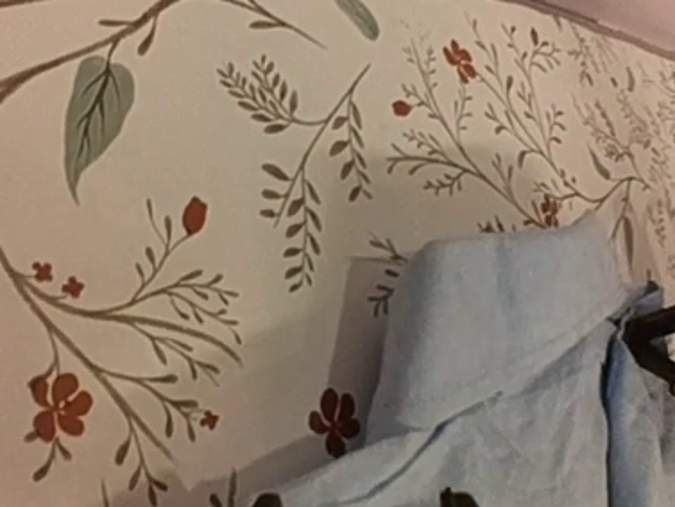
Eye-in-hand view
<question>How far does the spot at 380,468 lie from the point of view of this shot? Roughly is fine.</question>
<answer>14 centimeters.</answer>
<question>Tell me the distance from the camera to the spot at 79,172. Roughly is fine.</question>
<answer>12 centimeters.</answer>
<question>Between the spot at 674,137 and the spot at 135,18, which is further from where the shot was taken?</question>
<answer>The spot at 674,137.</answer>
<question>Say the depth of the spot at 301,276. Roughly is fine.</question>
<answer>15 centimeters.</answer>
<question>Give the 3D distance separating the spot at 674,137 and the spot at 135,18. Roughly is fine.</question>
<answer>43 centimeters.</answer>
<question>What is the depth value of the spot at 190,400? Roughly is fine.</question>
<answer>13 centimeters.</answer>
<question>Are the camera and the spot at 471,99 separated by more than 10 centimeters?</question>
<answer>Yes.</answer>
